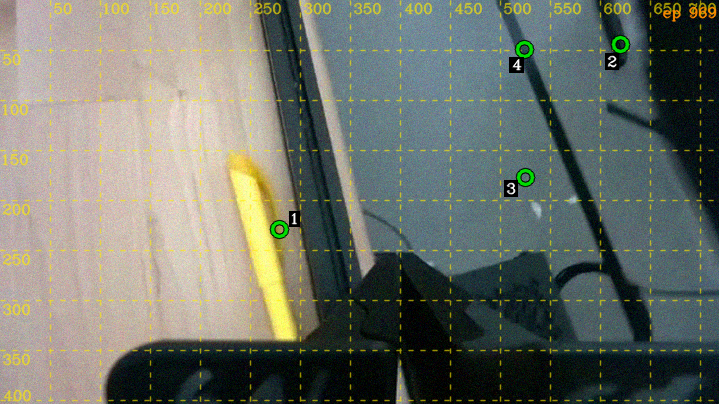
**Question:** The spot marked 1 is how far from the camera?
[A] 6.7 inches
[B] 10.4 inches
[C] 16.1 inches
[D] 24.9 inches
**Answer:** A

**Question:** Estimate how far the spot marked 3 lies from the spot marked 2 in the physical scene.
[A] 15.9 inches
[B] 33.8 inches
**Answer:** B

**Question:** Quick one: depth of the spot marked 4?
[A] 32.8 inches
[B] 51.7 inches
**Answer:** B

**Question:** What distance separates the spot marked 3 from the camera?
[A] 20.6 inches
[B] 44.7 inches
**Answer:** B

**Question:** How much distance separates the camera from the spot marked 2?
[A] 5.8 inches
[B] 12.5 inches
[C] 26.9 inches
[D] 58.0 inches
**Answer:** D

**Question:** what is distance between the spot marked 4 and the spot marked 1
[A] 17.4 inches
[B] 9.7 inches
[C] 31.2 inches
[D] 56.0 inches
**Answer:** D

